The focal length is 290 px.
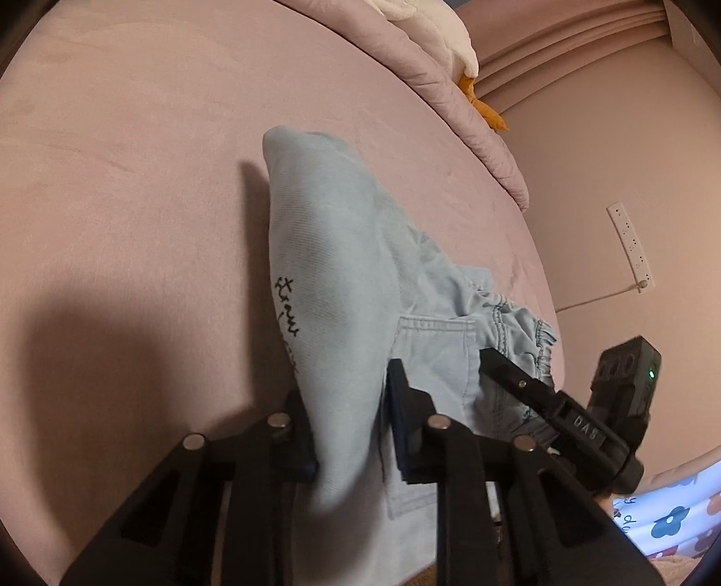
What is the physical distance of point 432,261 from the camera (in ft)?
0.576

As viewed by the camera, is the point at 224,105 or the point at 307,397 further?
the point at 224,105

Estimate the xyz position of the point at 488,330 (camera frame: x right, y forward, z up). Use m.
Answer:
(0.089, 0.182, -0.026)

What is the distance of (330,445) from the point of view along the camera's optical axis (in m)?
0.078

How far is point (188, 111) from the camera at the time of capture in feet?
0.383

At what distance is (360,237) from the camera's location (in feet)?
0.356

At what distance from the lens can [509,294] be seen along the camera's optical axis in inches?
15.40

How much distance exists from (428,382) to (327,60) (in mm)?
375

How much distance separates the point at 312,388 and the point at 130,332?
0.226 feet

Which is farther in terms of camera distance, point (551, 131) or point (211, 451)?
point (551, 131)

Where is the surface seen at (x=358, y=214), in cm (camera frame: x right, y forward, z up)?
(-0.1, 11.2, 3.2)

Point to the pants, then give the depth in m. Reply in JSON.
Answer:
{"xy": [335, 281], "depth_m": 0.095}

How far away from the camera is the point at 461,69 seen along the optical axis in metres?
0.588

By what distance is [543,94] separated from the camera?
1.097 meters

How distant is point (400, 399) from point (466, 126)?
69.8 centimetres

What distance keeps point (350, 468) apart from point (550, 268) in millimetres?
1328

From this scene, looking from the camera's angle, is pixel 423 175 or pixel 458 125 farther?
pixel 458 125

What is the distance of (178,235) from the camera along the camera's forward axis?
0.327 ft
